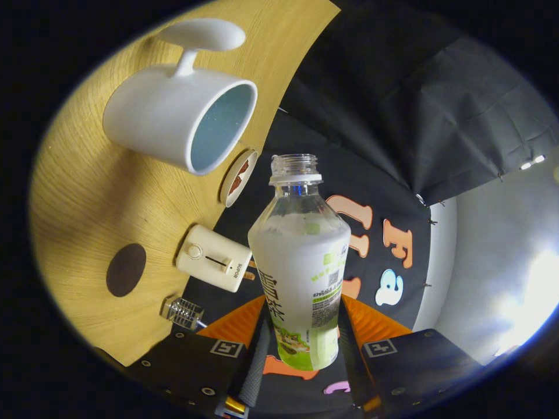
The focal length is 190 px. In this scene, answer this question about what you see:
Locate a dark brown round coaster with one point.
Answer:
[126, 269]

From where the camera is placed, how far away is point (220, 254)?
364 mm

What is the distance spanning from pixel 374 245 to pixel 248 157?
0.692 meters

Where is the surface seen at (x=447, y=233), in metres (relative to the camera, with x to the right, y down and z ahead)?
(2.015, 0.319, 1.633)

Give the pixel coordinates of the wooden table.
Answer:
[91,192]

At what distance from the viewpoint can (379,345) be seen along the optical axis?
5.6 cm

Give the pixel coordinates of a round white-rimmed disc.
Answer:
(238, 177)

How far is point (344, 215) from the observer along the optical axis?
789mm

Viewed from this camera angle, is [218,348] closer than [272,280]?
Yes

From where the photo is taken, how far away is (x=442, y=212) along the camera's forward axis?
1696mm

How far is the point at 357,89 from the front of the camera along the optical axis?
62.2 centimetres

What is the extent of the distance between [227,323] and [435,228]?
89.08 inches

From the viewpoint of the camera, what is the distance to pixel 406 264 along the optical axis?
32.99 inches

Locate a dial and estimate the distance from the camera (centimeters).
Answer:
[195, 251], 33.7 centimeters

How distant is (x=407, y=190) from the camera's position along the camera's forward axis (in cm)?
108.3

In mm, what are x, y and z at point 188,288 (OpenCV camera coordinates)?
(-299, 281, 511)

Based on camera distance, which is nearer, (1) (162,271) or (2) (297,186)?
(2) (297,186)

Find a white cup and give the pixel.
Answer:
(161, 119)

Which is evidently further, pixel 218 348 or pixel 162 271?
pixel 162 271

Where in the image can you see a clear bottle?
[301,262]

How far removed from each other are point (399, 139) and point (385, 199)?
39.5 centimetres

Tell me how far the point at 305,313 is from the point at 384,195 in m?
1.035

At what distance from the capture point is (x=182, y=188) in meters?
0.277
